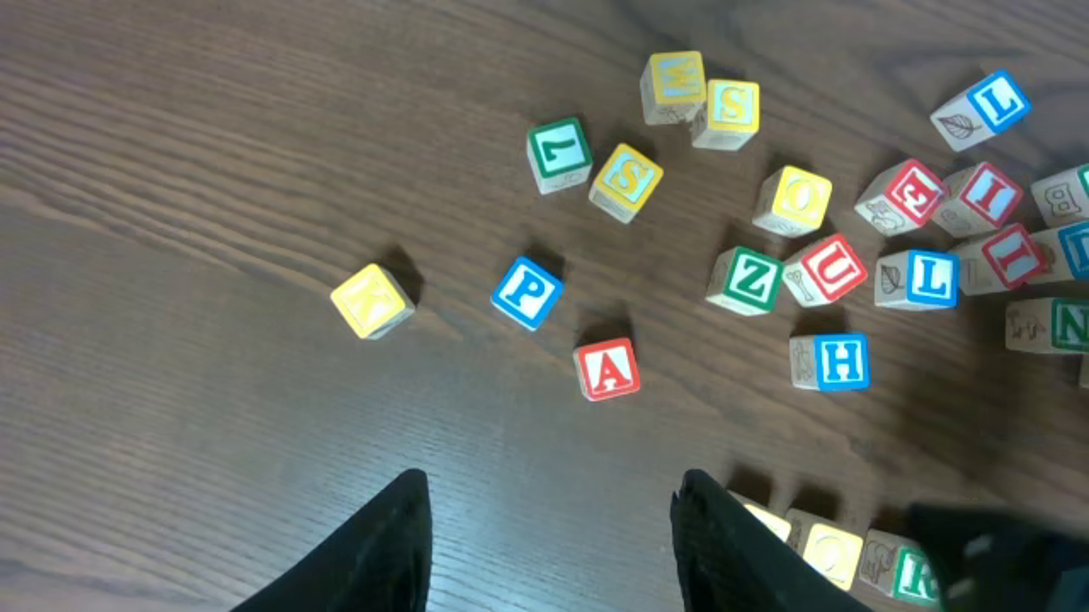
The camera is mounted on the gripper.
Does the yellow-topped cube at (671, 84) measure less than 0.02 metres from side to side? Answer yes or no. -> No.
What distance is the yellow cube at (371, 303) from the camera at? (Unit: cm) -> Approx. 29.7 centimetres.
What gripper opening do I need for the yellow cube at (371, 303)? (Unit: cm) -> Approx. 3.3 centimetres.
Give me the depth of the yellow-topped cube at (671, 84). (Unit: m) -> Approx. 0.315 metres.
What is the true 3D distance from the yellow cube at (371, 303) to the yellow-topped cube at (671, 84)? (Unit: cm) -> Approx. 20.8 centimetres.
